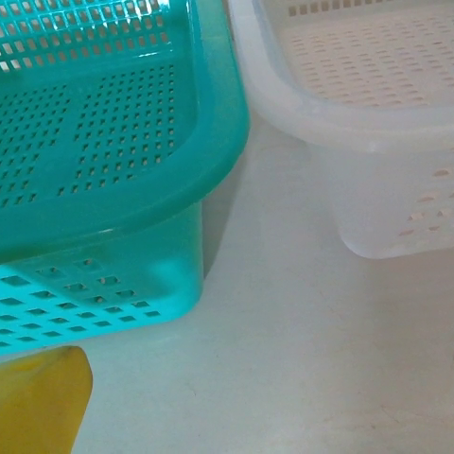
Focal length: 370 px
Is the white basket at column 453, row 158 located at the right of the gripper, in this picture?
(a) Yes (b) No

(a) Yes

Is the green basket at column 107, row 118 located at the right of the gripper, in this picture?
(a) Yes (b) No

(b) No

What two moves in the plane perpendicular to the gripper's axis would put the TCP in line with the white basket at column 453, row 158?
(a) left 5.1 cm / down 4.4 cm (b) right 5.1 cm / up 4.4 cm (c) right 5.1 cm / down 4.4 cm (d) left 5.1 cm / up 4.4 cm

(b) right 5.1 cm / up 4.4 cm

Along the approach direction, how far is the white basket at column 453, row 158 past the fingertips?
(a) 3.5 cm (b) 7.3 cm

(a) 3.5 cm

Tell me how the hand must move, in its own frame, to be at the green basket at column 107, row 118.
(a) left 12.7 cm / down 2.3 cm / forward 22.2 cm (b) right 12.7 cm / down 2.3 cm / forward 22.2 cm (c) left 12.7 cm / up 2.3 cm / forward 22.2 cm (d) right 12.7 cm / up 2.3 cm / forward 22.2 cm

(c) left 12.7 cm / up 2.3 cm / forward 22.2 cm

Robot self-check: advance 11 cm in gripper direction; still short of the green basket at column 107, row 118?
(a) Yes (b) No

(a) Yes

